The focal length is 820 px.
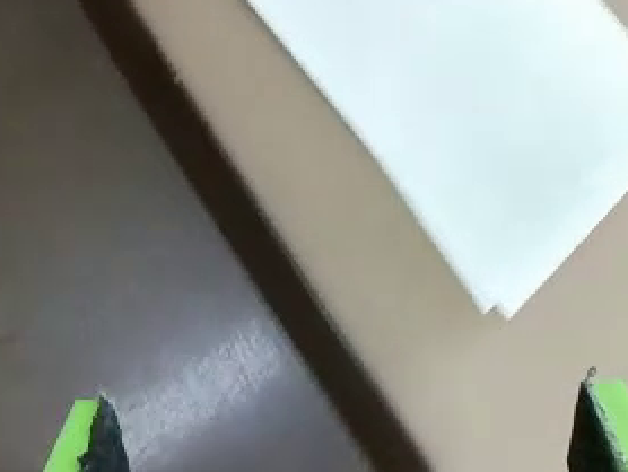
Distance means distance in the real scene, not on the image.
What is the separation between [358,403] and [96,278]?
139mm

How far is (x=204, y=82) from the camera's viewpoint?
42.8cm

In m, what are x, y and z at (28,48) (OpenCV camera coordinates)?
(-0.150, -0.096, 0.401)

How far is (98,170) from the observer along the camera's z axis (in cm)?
39.6

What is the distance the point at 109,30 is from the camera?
40.7 cm

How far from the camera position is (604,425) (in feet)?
0.415

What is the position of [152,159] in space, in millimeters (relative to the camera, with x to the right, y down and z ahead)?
(-82, -38, 405)

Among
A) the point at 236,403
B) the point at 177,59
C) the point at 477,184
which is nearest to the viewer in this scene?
the point at 236,403

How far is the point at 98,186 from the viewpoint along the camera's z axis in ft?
1.293

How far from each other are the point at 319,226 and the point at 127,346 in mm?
117

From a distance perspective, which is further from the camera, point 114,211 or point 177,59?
point 177,59

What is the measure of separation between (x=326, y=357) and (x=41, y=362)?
0.445 ft

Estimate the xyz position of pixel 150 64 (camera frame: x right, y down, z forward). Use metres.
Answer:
(-0.082, -0.085, 0.397)

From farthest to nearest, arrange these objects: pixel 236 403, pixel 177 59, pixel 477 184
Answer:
pixel 477 184
pixel 177 59
pixel 236 403

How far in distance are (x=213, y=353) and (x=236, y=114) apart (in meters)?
0.127

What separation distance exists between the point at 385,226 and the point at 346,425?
0.108 metres

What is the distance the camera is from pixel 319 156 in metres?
0.436

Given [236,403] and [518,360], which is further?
[518,360]

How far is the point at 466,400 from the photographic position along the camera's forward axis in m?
0.425

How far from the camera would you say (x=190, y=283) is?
39.6cm

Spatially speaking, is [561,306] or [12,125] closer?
[12,125]

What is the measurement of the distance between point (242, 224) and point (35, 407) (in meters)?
0.133

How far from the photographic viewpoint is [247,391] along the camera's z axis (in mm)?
390
